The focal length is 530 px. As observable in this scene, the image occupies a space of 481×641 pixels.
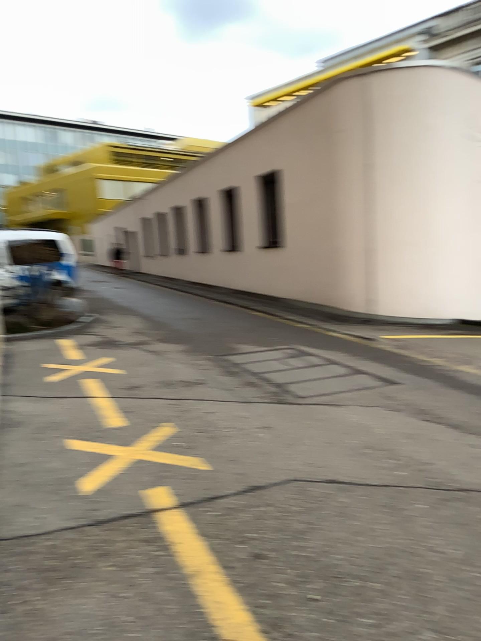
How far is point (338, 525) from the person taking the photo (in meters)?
2.78

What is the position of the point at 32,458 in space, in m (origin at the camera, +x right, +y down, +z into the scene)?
(-1.45, 1.01, 3.71)

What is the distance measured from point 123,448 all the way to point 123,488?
2.13 ft

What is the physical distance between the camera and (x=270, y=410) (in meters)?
4.67

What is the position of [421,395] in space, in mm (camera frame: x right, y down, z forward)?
(1690, 766, 4938)

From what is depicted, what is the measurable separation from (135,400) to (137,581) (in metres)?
2.73

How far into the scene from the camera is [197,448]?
3869 millimetres

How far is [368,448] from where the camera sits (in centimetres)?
379

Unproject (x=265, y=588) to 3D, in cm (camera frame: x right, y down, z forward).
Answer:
(11, 119, 229)

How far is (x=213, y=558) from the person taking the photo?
2.52m

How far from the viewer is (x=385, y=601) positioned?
2.19m

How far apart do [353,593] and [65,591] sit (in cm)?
123

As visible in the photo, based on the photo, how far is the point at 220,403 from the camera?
193 inches

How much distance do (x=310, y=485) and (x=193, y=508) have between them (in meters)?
0.74

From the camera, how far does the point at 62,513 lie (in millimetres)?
2957

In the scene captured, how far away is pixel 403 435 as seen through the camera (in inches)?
158

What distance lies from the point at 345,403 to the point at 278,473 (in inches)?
61.7
